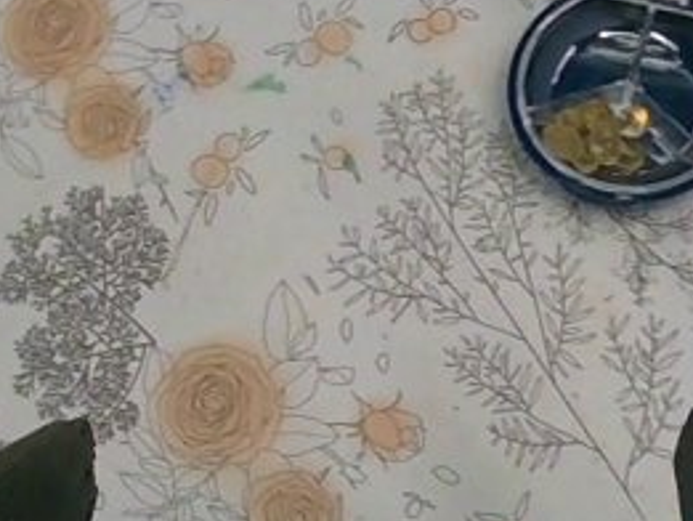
how far away is the spot at 112,479 from the camera in this shot -> 32.6 cm
Range to the spot at 102,245? -> 34.7 cm
Does the spot at 309,195 fall at a range of less than 20 cm from the camera? (yes/no) -> No
How far does the camera sit from the round tin seen at 630,128? -> 31.5 cm
